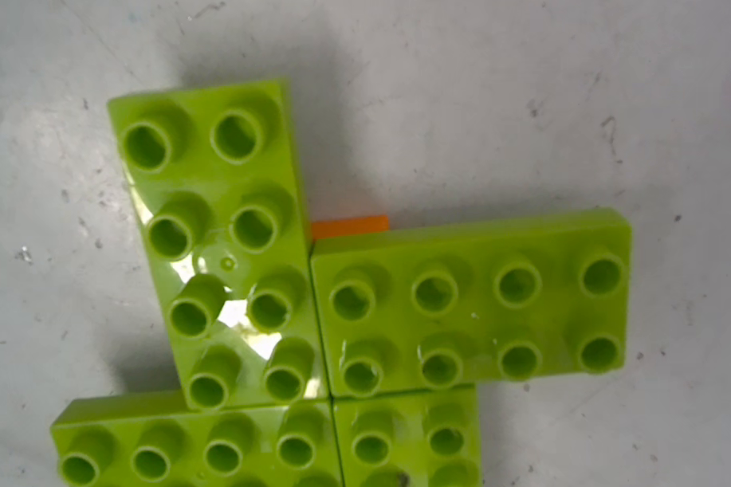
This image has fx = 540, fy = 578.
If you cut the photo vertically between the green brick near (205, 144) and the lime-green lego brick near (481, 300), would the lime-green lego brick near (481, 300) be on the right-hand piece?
yes
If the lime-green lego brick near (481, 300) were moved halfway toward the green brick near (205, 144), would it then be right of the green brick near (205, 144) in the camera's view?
yes
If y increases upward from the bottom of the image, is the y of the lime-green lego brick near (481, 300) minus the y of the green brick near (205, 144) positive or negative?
negative
